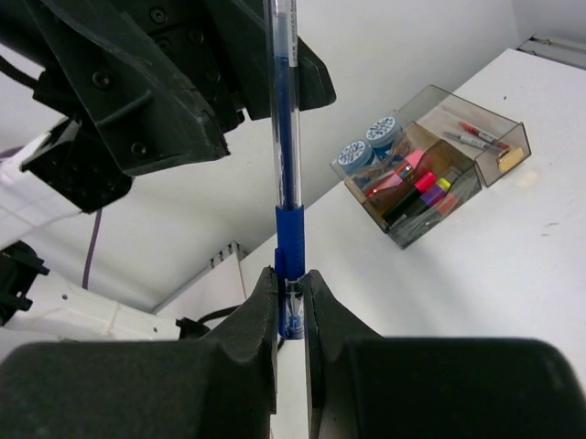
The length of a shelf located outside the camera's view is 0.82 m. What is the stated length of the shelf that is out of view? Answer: The stated length of the shelf is 0.82 m.
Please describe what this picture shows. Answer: A gripper holds a blue and clear pen above a white table, with a translucent organiser of stationery and two small blue and white containers behind it and part of a robot arm at the left.
Would you say the spot at [351, 135] sits under 50 centimeters away from the camera? Answer: Nope
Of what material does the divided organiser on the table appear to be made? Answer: It appears to be made of translucent, tinted plastic.
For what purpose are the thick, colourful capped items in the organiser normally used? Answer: They appear to be markers, which are normally used for writing or drawing.
Which sits further from the lens, the spot at [78, 278] or the spot at [352, 278]? Answer: The spot at [78, 278]
How far from the camera would you say the smoky divided organiser box seen at [499, 151] is? A rough figure will do. Answer: 50 centimeters
